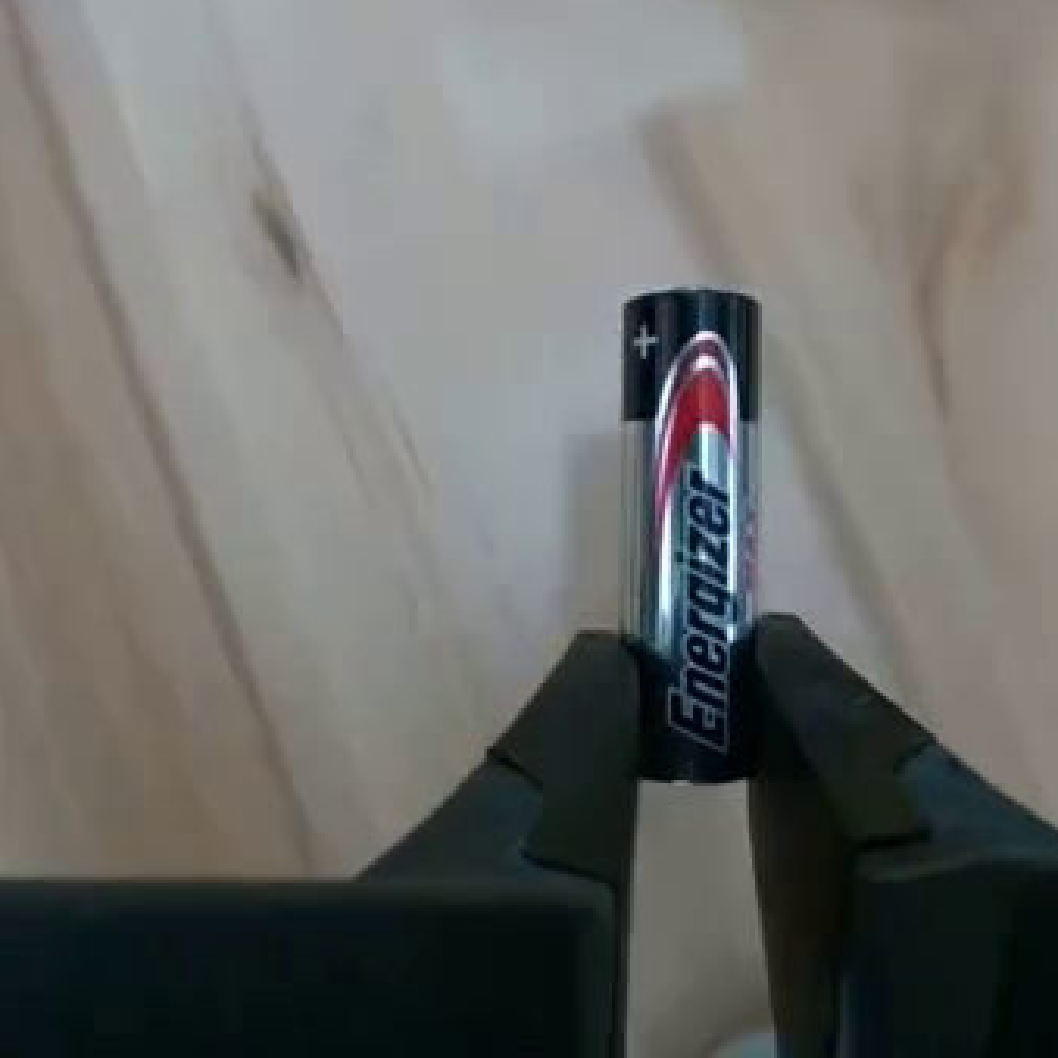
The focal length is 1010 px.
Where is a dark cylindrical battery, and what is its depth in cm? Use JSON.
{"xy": [691, 326], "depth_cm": 10.1}
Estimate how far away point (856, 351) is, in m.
0.14
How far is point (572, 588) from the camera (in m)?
0.13
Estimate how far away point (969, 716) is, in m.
0.13
